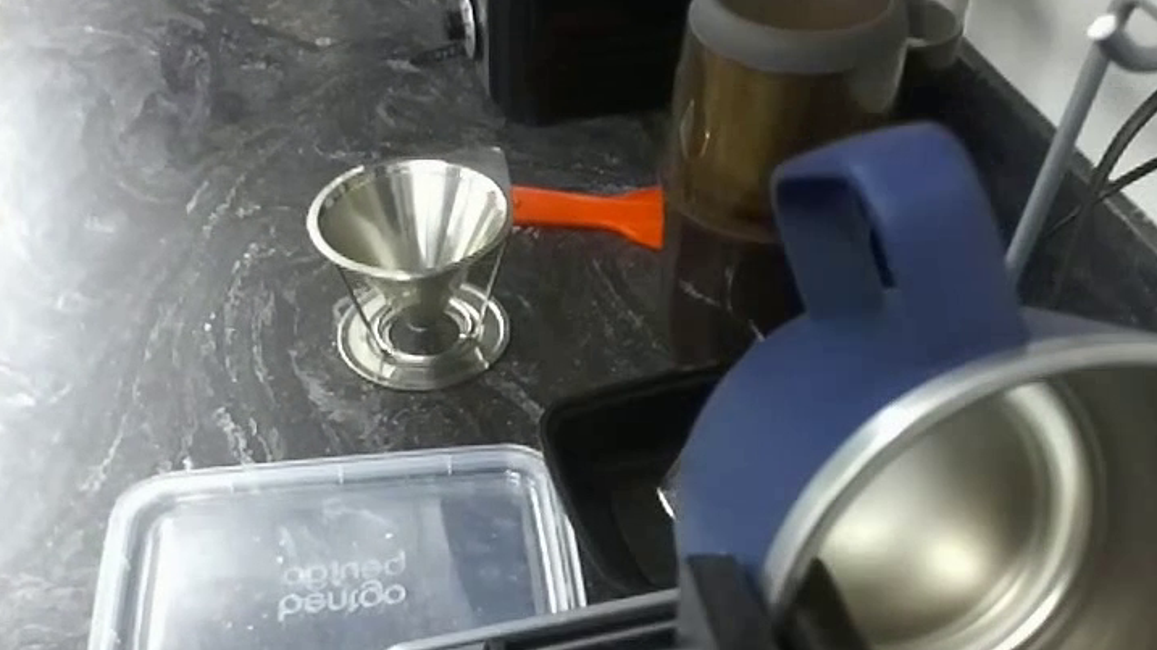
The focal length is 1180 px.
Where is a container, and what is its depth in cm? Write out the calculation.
Position in the image: (334, 600)
Endpoints: (89, 620), (572, 540)
Span in the image = √((572 − 89)² + (620 − 540)²) = 490 px
True span ≈ 22.2 cm
Depth = focal length × true span ÷ span in the image = 1180 × 22.2 ÷ 490 = 53.5 cm
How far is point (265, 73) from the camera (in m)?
0.877
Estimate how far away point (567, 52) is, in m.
0.799
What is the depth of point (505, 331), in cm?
67.4
